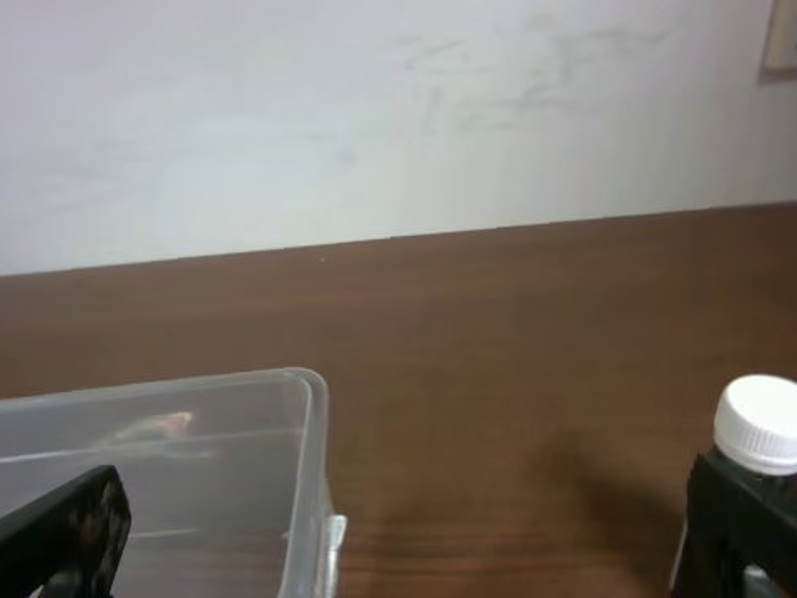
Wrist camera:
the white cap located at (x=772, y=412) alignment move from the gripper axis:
Right 12.8 centimetres; down 3.7 centimetres.
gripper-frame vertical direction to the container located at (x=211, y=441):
Down.
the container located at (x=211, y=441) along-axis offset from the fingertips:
14.3 centimetres.
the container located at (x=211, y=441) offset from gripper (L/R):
Left 8.8 centimetres.
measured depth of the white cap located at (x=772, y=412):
17.7 centimetres.
